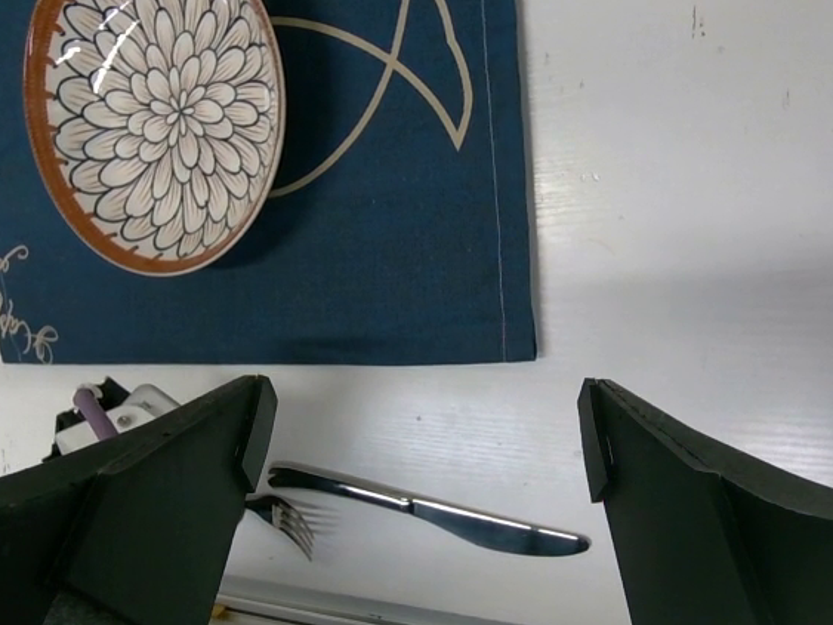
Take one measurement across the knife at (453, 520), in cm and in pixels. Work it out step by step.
Physical size: about 21.8 cm
Opposite edges: (270, 474), (581, 553)
Size in pixels = sqrt((581 - 270)^2 + (553 - 474)^2) = 321 px
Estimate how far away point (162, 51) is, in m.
0.368
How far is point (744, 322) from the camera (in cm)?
28.5
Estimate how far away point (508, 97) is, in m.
0.301
